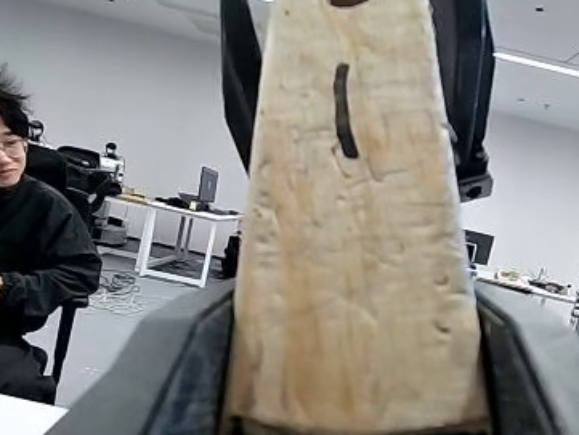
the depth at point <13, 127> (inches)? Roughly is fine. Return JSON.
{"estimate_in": 50}
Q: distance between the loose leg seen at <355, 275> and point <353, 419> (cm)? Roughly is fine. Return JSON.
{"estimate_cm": 2}
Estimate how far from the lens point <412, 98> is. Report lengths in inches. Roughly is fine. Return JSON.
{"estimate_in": 3}
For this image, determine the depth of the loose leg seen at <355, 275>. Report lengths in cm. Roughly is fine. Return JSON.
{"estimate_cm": 7}
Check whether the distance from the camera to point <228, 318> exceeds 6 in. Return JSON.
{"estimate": false}
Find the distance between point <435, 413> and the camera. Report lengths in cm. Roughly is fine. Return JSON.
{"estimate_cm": 7}
